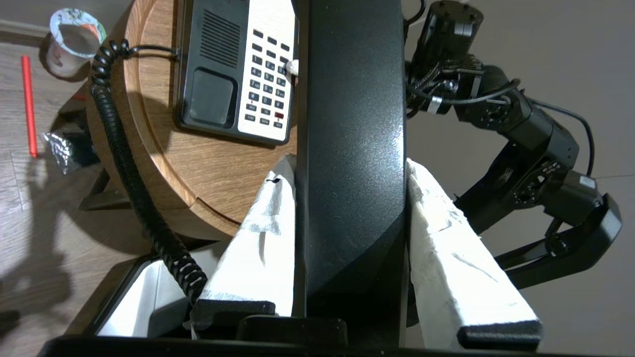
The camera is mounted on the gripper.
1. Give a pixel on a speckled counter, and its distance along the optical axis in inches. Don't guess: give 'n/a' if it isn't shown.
n/a
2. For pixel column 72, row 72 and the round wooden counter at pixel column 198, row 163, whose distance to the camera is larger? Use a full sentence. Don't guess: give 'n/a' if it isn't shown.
Given pixel column 72, row 72 and the round wooden counter at pixel column 198, row 163, the farther one from the lens is pixel column 72, row 72.
